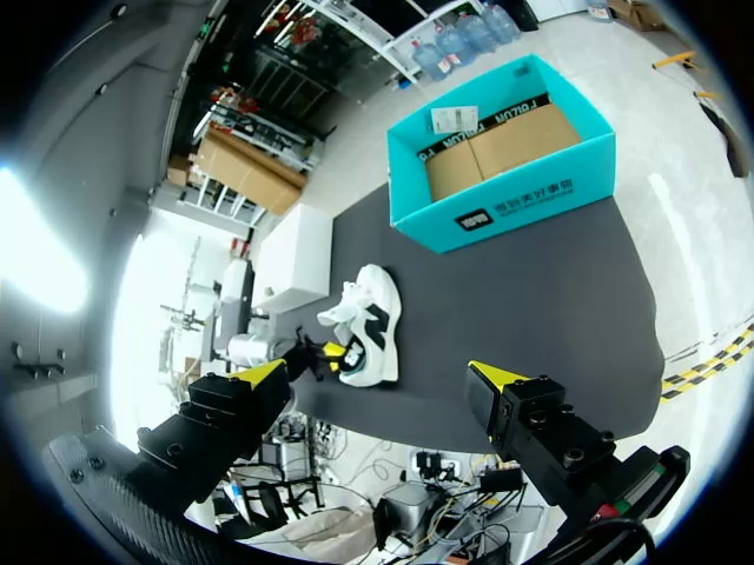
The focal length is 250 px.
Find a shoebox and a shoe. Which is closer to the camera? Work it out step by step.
Shoebox: pixel (480, 199), depth ≈ 34.2 cm
Shoe: pixel (365, 317), depth ≈ 52.1 cm
Compare the depths: 34.2 < 52.1
Answer: shoebox
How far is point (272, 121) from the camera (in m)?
2.908
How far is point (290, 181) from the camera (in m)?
3.331
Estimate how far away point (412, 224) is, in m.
0.418
